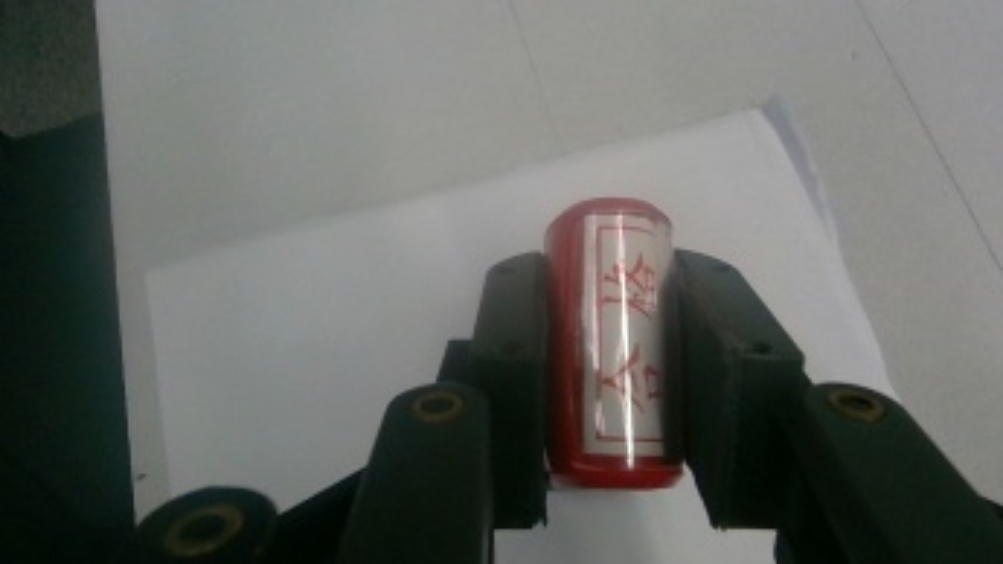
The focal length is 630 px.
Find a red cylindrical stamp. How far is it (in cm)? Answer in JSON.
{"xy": [614, 449], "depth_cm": 8.5}
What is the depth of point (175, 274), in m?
0.142
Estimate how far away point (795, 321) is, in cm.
14.1
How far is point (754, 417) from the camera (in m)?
0.074
